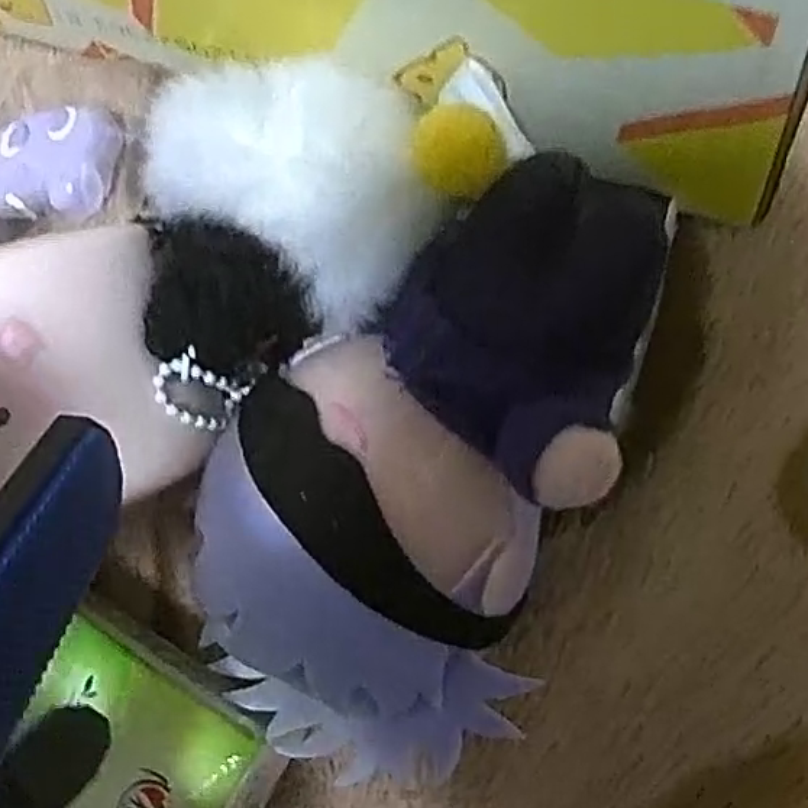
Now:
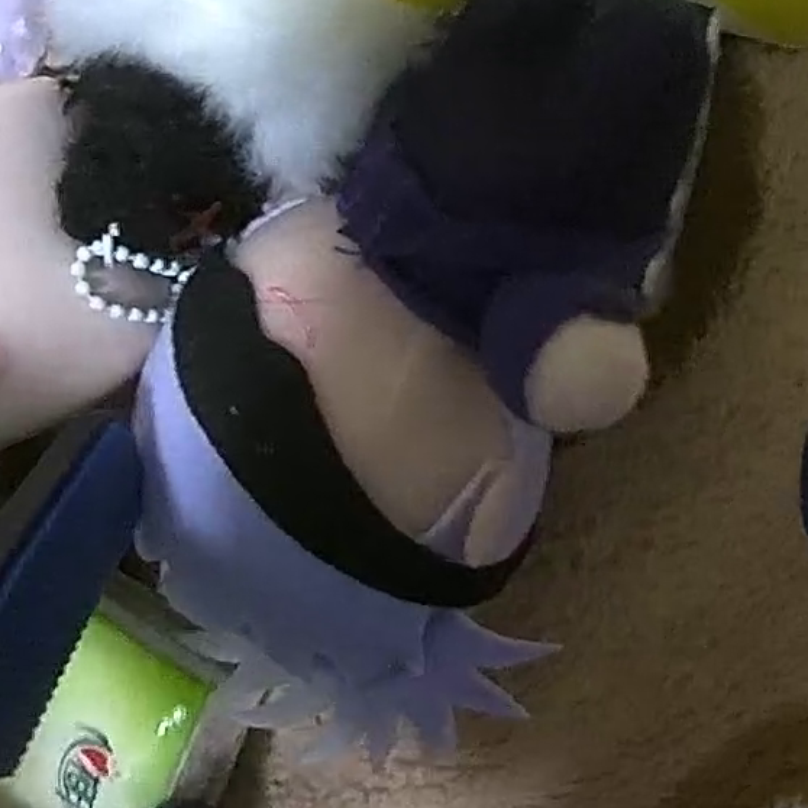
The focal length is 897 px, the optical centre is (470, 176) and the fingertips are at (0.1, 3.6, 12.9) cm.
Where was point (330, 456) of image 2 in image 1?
[381, 529]
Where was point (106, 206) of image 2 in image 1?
[191, 333]
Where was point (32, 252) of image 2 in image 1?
[121, 364]
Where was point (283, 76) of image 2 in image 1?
[340, 241]
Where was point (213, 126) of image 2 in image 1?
[284, 277]
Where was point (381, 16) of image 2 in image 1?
[418, 200]
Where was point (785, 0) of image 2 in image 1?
[728, 190]
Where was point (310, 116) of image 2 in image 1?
[359, 273]
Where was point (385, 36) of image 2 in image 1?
[420, 215]
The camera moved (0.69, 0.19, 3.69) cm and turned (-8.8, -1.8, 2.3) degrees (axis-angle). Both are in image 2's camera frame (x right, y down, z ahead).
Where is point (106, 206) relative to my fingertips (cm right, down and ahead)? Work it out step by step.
Match in image 1: (191, 333)
Lens distortion: large, but it has little effect on this depth
Without the rotation = (191, 333) rotated by (8.8, 1.8, -2.3) degrees = (229, 203)
Parallax in x = 229 - 106 = 123 px
Pixels from centre = 229 - 470 = -241 px
Depth = (focal length * move right - pixels from centre * move ahead) / parallax = (897 * 0.69 - (-241) * 3.69) / 123 = (618.93 - (-889.29)) / 123 = 1508.22 / 123 = 12.3 cm
Right of the camera ≈ -5.3 cm
Down from the camera ≈ 0.4 cm
From the fingertips = (right, down, depth) - fingertips = (-5.3, 0.4, 12.3) - (0.1, 3.6, 12.9) = (-5.4, -3.2, -0.6) cm
Would closing now pinch that exact spot? no
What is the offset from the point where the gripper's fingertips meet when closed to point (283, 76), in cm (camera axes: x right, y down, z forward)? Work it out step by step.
Match in image 1: (340, 241)
Lens distortion: small
Without the rotation = (340, 241) rotated by (8.8, 1.8, -2.3) degrees = (369, 108)
Parallax in x = 369 - 283 = 86 px
Pixels from centre = 369 - 470 = -101 px
Depth = (focal length * move right - pixels from centre * move ahead) / parallax = (897 * 0.69 - (-101) * 3.69) / 86 = (618.93 - (-372.69)) / 86 = 991.62 / 86 = 11.5 cm
Right of the camera = (x - centre x) * depth / focal length = (283 - 470) * 11.5 / 897 = -2.4 cm
Down from the camera = (y - centre y) * depth / focal length = (76 - 176) * 11.5 / 897 = -1.3 cm
From the fingertips = (right, down, depth) - fingertips = (-2.4, -1.3, 11.5) - (0.1, 3.6, 12.9) = (-2.5, -4.9, -1.4) cm
Would closing now pinch that exact spot? no
